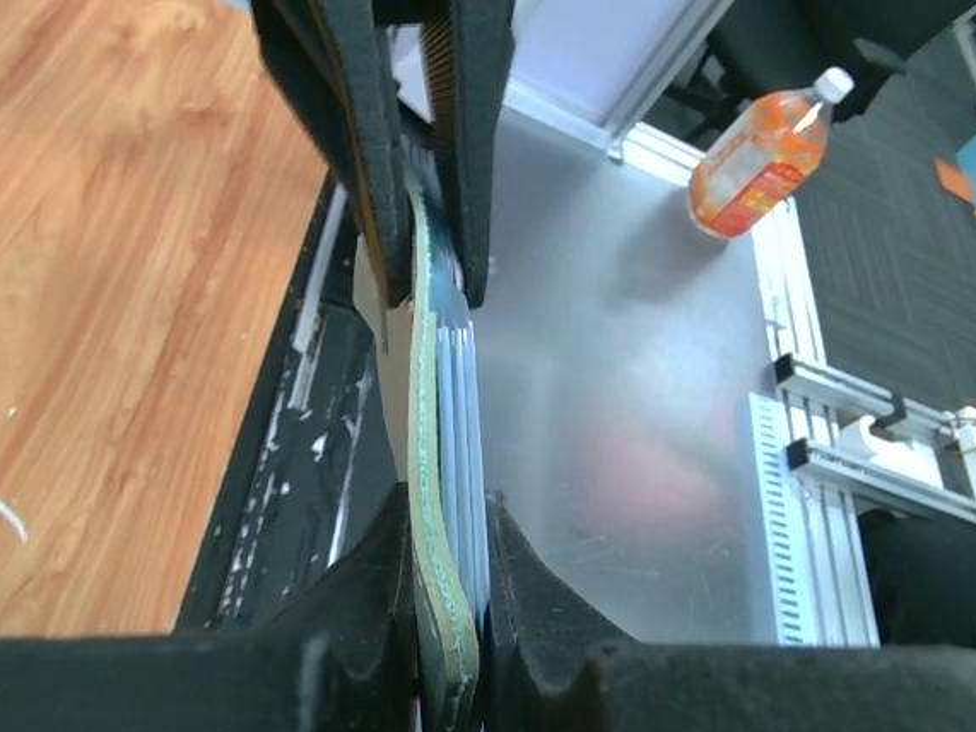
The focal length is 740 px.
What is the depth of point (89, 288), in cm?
52.6
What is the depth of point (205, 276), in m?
0.570
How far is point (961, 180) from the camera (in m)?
3.595
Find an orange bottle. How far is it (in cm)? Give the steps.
Pixel: (768, 149)
Opposite edges: (739, 117), (803, 181)
Apparent size = sqrt((803 - 739)**2 + (181 - 117)**2) = 91 px
True size ~ 10.0 cm
Distance = focal length * true size / apparent size = 740 * 10.0 / 91 = 81.3 cm
